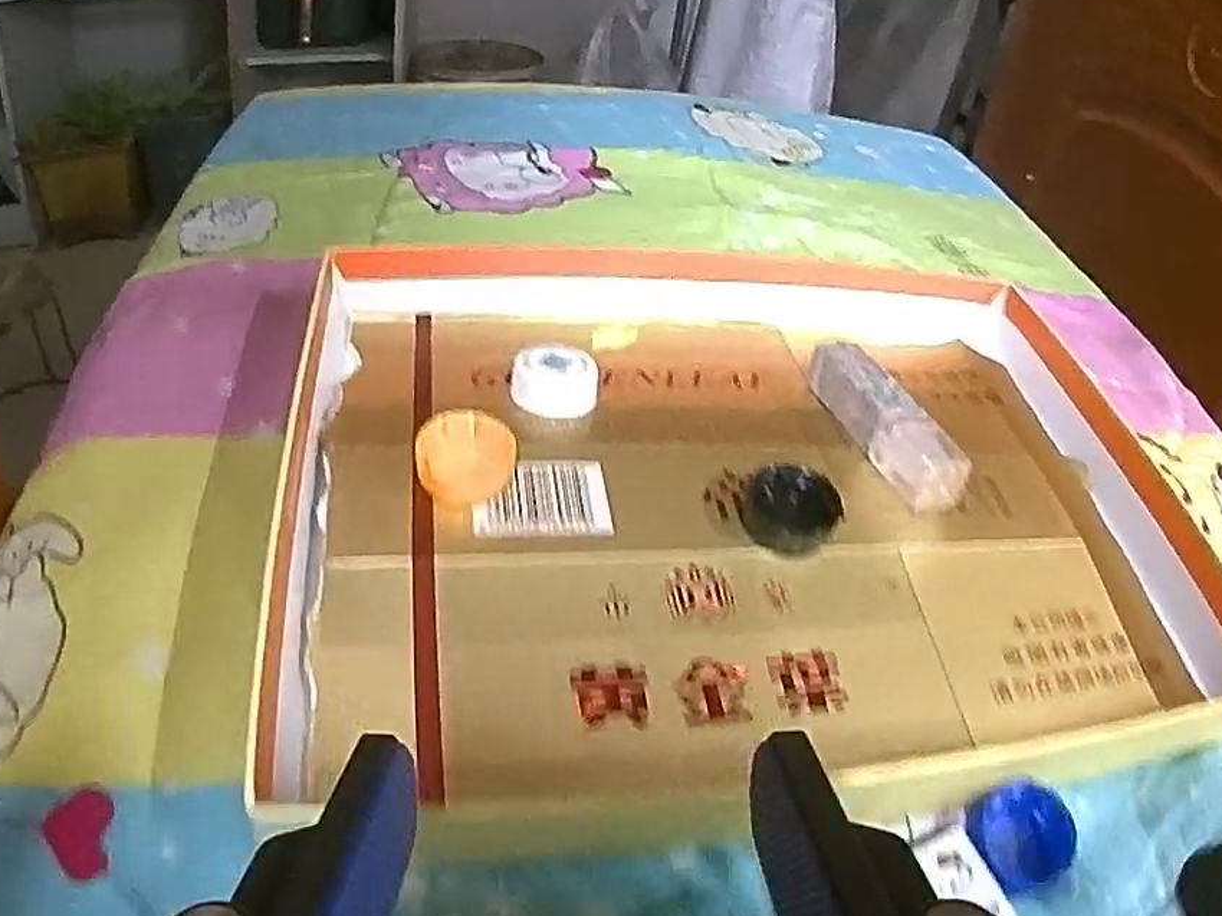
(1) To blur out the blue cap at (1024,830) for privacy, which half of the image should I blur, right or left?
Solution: Right
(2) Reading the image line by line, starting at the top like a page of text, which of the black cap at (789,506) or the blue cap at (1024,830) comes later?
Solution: The blue cap
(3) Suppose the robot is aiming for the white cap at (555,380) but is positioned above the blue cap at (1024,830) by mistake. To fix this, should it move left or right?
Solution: Left
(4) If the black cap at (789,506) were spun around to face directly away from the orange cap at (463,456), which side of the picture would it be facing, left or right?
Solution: Right
